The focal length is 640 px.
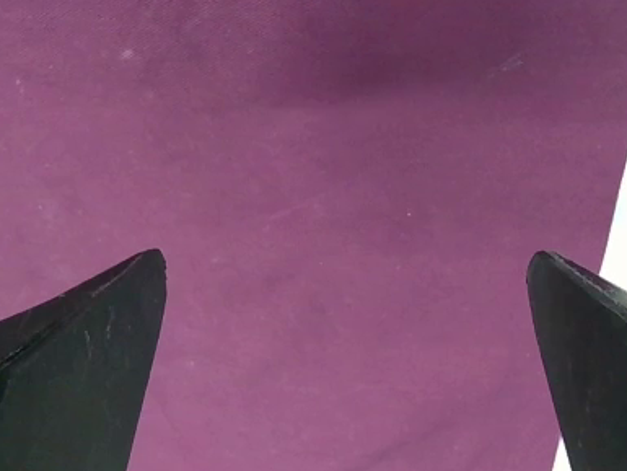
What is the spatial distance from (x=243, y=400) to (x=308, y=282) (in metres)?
0.09

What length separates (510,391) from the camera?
0.26 metres

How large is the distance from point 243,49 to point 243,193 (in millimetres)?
52

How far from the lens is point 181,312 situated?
0.26 m

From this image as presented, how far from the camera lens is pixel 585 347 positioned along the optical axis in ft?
0.37

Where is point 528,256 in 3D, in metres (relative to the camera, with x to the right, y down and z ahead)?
(0.071, 0.007, 0.208)

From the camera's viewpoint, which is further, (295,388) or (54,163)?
(295,388)

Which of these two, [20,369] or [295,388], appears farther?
[295,388]

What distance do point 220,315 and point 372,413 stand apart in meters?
0.08

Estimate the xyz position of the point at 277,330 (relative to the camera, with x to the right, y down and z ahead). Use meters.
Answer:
(-0.014, 0.037, 0.256)

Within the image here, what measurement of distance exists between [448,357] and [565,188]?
3.59 inches

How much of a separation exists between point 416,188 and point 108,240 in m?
0.11

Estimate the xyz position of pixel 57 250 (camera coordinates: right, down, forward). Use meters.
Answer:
(-0.094, 0.005, 0.243)

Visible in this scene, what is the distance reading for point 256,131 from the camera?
0.626 feet

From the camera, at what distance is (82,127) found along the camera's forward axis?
0.20 metres

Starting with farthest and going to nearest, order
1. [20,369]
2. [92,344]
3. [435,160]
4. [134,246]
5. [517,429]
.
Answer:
1. [517,429]
2. [134,246]
3. [435,160]
4. [92,344]
5. [20,369]

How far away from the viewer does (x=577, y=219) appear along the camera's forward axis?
19.5 cm

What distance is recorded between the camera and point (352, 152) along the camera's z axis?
191mm

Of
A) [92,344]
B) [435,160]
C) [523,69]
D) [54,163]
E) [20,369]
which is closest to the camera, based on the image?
[20,369]

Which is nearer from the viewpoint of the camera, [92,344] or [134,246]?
[92,344]

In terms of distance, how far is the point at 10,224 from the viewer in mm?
237

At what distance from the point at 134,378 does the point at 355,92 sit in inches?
3.71

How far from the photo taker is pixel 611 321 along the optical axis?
0.10m
